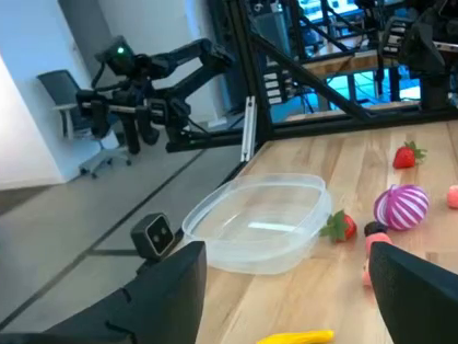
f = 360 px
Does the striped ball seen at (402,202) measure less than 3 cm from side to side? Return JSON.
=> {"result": false}
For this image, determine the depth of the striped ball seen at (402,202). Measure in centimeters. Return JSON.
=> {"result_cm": 39.0}
